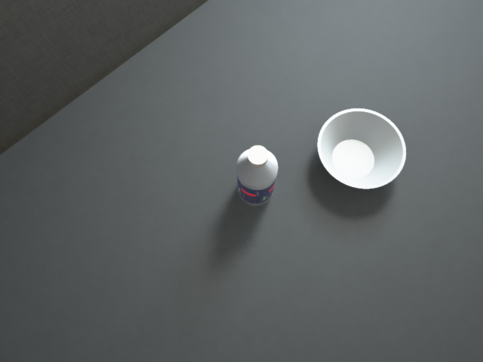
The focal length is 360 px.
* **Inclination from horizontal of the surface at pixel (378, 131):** 59 degrees
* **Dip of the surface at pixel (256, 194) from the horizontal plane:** 90 degrees
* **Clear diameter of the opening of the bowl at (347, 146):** 5.7 inches
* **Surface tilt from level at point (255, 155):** 0 degrees
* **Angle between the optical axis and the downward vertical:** 19 degrees
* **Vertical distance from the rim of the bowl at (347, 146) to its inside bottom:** 2.1 inches
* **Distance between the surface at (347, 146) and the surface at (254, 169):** 9.9 inches
